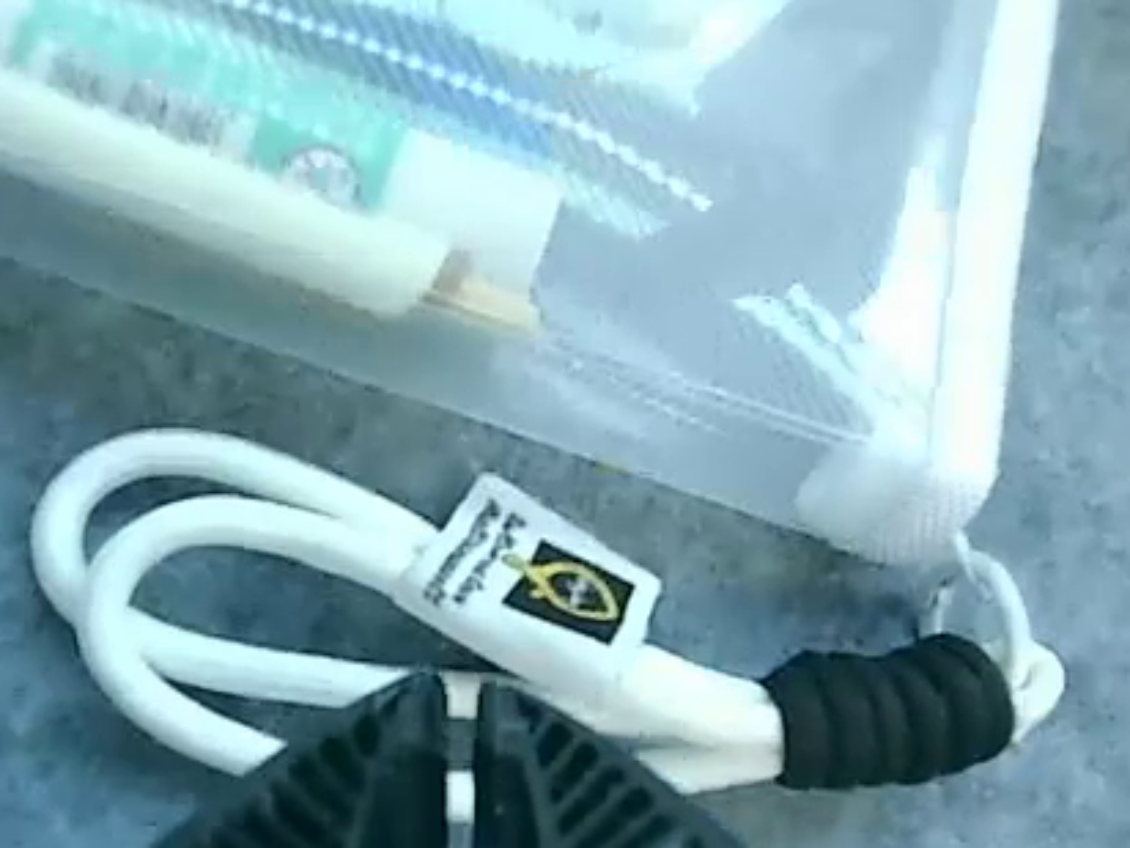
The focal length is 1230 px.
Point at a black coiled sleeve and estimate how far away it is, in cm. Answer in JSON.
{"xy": [890, 706], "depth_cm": 15.0}
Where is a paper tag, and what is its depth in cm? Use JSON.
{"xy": [536, 588], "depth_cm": 14.4}
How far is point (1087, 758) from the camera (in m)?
0.178
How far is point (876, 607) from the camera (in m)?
0.177
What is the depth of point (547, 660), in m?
0.141
